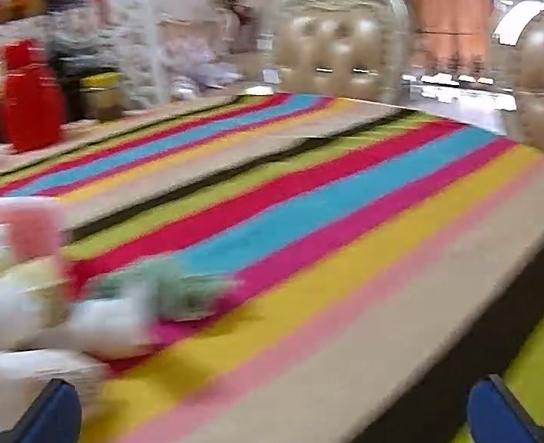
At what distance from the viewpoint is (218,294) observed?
299 mm

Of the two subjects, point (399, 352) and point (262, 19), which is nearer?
point (399, 352)

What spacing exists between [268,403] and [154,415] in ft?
0.200

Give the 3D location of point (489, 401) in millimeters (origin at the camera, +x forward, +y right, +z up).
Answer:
(99, 52, -43)

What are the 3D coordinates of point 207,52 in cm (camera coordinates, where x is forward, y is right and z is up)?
(348.4, -49.7, 131.3)

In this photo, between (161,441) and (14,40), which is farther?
(14,40)

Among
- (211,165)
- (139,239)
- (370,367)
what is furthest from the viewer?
(211,165)

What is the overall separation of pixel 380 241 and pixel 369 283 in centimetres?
6.5

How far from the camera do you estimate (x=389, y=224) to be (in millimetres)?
412

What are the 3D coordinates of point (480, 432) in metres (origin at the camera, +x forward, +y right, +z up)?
(0.100, 0.052, -0.051)

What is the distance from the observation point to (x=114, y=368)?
0.267 metres

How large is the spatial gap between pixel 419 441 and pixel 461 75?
18.588 feet

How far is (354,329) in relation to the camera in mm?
282

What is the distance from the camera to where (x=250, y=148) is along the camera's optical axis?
2.222 ft

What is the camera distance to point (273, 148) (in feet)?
2.183

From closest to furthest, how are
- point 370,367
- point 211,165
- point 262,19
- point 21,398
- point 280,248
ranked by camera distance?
point 21,398 < point 370,367 < point 280,248 < point 211,165 < point 262,19

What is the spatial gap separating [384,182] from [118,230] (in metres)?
0.286

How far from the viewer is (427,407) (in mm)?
215

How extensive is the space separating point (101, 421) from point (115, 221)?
29.0 cm

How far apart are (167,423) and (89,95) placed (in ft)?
3.024

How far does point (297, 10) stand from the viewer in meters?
1.440

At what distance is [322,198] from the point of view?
47.7 cm

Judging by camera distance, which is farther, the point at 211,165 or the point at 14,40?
the point at 14,40
